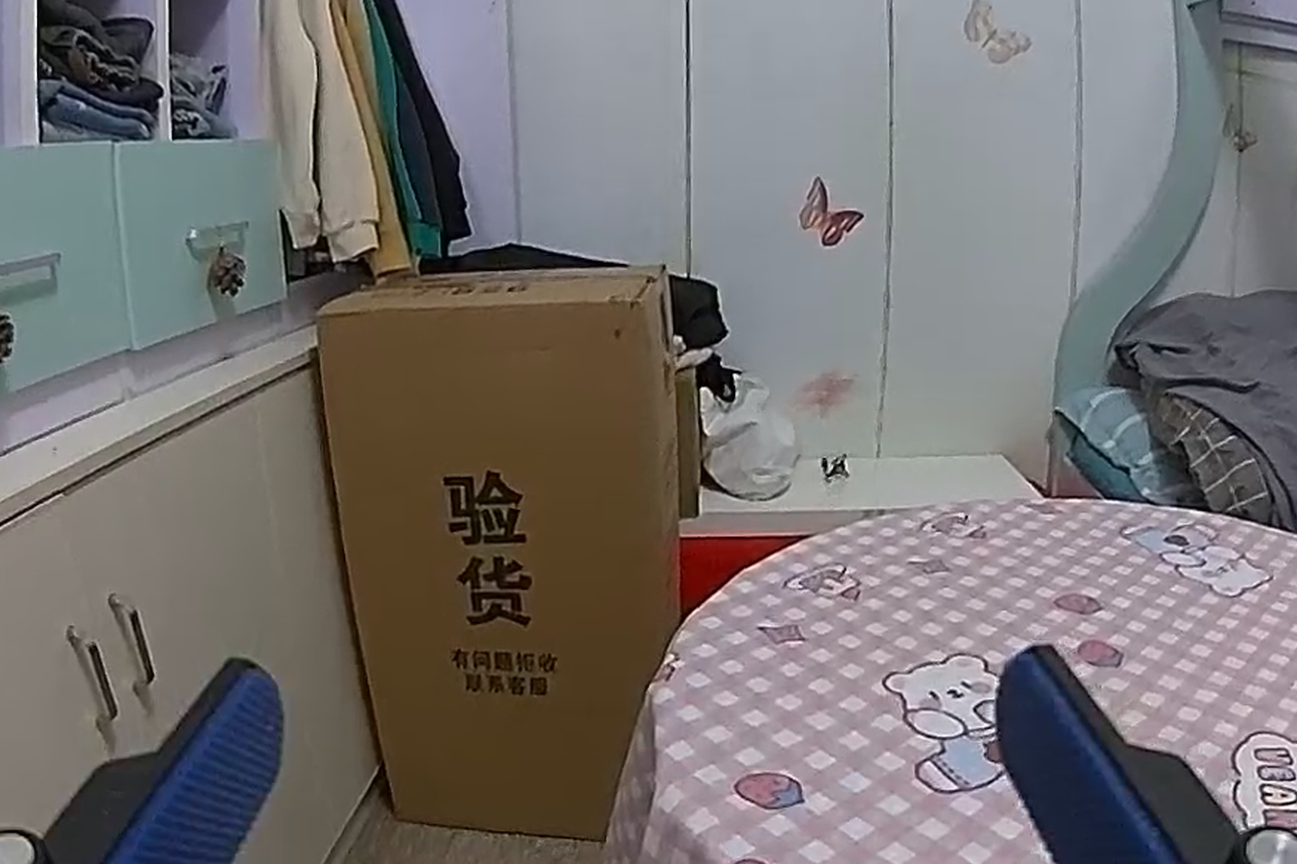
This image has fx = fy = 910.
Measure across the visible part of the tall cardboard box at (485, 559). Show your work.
True span ~ 45.8 cm
Endpoints: (347, 569), (674, 546)
Apparent span = sqrt((674 - 347)**2 + (569 - 546)**2) = 328 px
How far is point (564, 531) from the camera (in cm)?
118.0
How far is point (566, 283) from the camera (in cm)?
120.8
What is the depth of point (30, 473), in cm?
67.1
